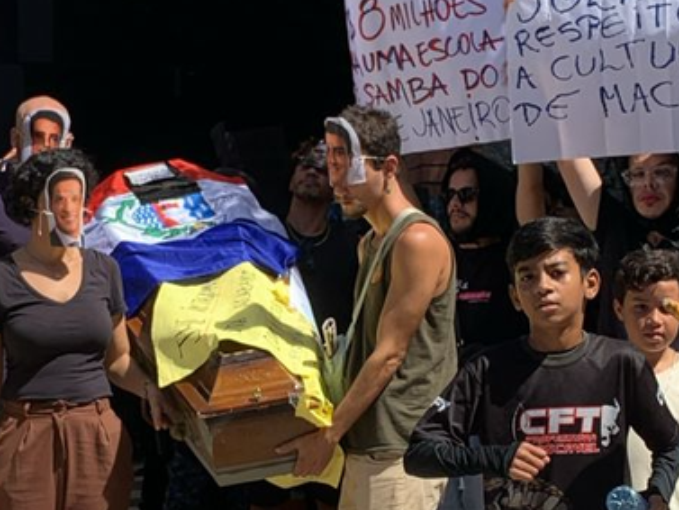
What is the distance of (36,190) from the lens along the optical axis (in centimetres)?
555

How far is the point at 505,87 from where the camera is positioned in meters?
6.20

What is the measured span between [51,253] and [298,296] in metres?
0.90

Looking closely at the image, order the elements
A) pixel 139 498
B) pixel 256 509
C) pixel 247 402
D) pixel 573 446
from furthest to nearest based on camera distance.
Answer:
1. pixel 139 498
2. pixel 256 509
3. pixel 247 402
4. pixel 573 446

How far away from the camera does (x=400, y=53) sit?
20.8 ft

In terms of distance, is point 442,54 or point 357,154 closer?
point 357,154

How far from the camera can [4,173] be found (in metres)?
6.19

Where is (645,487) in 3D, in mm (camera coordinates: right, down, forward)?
(881, 670, 4962)

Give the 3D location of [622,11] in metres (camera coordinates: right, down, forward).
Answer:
(0.95, -0.82, 5.78)

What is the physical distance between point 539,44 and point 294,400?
1.51m

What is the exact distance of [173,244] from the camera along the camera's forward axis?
5989mm

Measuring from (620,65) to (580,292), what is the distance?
1.37 metres

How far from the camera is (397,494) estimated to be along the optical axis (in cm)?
525

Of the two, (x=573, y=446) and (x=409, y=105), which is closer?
(x=573, y=446)

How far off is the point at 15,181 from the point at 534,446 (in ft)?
6.79

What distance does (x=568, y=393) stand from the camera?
14.9 feet

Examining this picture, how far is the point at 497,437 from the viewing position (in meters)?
4.56

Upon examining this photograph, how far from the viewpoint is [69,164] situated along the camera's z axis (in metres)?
5.55

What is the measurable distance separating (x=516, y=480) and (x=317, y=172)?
102 inches

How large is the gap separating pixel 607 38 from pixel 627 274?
3.13ft

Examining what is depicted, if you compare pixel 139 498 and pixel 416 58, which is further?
pixel 139 498

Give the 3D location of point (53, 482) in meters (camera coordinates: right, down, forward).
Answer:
(-0.94, 0.75, 5.53)

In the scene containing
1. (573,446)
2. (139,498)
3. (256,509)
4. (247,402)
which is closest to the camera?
(573,446)
